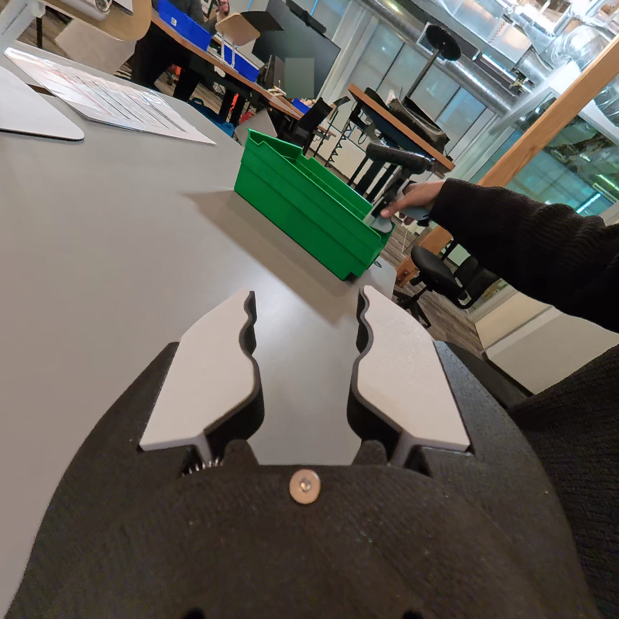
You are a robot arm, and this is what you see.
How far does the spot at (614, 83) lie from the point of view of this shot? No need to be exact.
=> The depth is 101 in.
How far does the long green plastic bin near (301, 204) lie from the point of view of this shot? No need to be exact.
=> The depth is 17 in.
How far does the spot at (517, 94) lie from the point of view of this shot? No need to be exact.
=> The depth is 177 in.
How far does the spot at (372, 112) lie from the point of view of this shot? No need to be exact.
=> The depth is 60 in.
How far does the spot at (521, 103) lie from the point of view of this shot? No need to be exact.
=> The depth is 158 in.
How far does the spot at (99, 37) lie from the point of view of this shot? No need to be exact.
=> The depth is 70 in.
